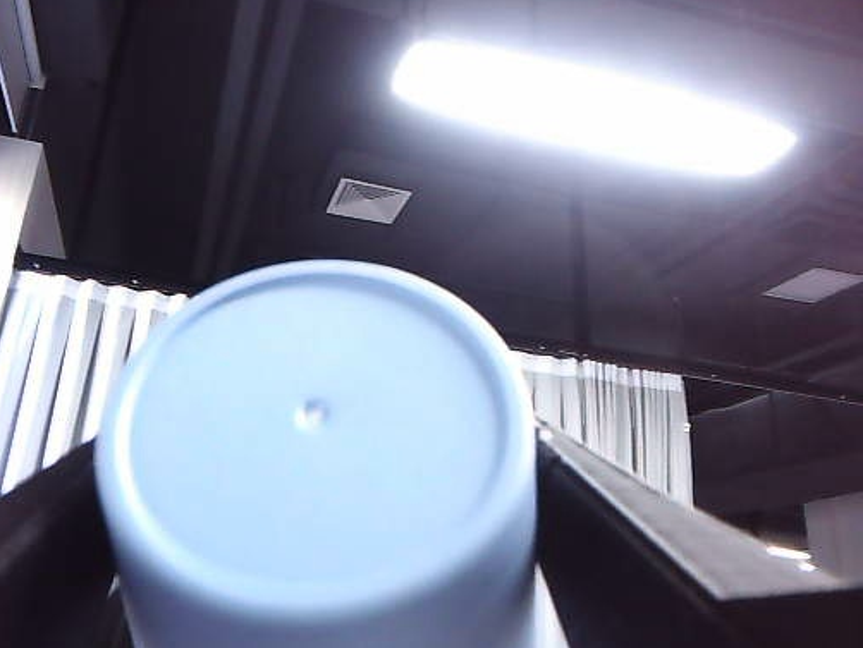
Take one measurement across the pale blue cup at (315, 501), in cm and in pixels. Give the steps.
True size ≈ 5.3 cm
Edge pixels: (112, 539), (534, 461)
Apparent size = √((534 − 112)² + (539 − 461)²) = 429 px
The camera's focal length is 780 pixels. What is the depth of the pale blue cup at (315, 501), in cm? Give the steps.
Distance from the camera = focal length × true size ÷ apparent size = 780 × 5.3 ÷ 429 = 9.6 cm
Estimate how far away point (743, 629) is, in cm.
8.0
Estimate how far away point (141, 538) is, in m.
0.093
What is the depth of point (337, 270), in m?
0.122
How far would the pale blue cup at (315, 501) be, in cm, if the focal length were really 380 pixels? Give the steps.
Distance from the camera = focal length × true size ÷ apparent size = 380 × 5.3 ÷ 429 = 4.7 cm
